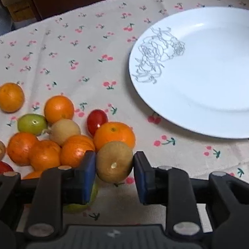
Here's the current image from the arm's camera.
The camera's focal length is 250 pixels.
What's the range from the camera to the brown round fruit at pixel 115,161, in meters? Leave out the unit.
0.141
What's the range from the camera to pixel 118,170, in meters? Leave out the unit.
0.141
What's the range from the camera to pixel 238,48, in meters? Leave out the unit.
0.254
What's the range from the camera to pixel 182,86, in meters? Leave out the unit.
0.238
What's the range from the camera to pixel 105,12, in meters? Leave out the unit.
0.361
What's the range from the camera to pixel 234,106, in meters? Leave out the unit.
0.211
